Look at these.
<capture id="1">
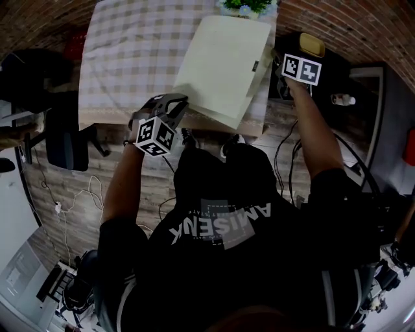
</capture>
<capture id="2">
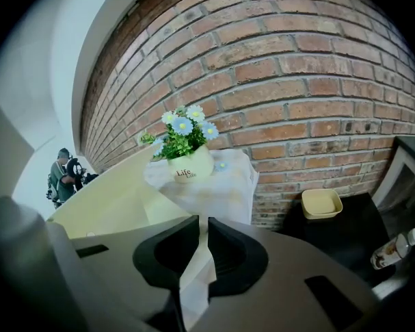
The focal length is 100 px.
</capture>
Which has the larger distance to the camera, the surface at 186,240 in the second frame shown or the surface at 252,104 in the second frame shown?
surface at 252,104 in the second frame shown
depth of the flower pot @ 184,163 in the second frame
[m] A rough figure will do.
0.24
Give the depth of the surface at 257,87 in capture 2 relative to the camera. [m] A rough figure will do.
0.22
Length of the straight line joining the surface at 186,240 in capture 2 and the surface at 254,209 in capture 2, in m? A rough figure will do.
0.53
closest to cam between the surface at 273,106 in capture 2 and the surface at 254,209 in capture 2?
surface at 273,106 in capture 2
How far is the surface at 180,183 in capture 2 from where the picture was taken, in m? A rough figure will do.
0.28
